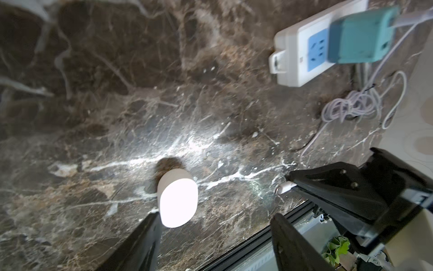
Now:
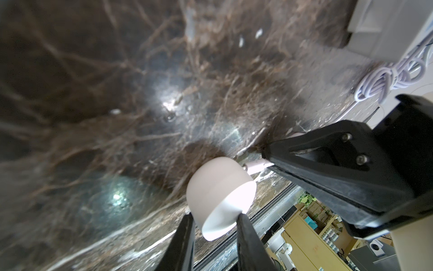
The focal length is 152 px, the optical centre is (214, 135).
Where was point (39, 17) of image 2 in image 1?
[144, 57]
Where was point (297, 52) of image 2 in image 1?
[238, 79]
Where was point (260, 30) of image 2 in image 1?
[213, 67]
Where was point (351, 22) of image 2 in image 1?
[270, 68]
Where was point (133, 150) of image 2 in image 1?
[157, 107]
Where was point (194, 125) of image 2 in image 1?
[184, 104]
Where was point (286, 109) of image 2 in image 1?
[244, 113]
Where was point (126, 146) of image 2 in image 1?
[155, 104]
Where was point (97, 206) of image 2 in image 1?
[137, 133]
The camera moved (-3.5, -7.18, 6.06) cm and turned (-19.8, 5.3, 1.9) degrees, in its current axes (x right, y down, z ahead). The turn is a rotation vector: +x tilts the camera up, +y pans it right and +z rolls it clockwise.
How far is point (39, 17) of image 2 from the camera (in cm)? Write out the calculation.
Same point in image 1: (144, 57)
Lens distortion: small, but non-square pixels can throw off triangulation
Depth by eye ≈ 2.9 cm
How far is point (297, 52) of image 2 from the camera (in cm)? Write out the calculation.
Same point in image 1: (238, 79)
Lens distortion: small, but non-square pixels can throw off triangulation
Depth by eye ≈ 8.2 cm
